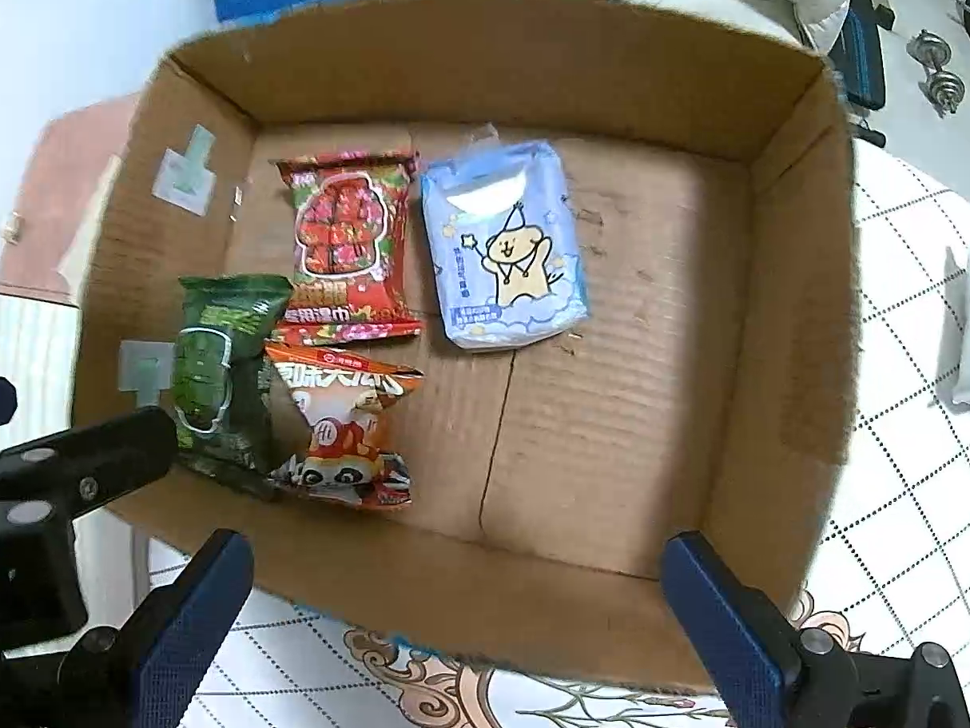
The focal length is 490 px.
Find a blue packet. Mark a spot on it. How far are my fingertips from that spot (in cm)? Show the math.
Where the fingertips would meet: pixel (459, 526), depth ≈ 12.9 cm
Blue packet: pixel (497, 212), depth ≈ 23.5 cm
Forward = object depth − fingertip depth = 23.5 − 12.9 = 10.6 cm
Right of the fingertips ≈ 2.0 cm
Down from the fingertips ≈ -12.5 cm
Distance = √(forward² + right² + down²) = √(10.6² + 2.0² + (-12.5)²) = 16.5 cm
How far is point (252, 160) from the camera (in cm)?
29.4
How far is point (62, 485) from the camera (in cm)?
7.8
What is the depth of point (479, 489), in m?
0.26
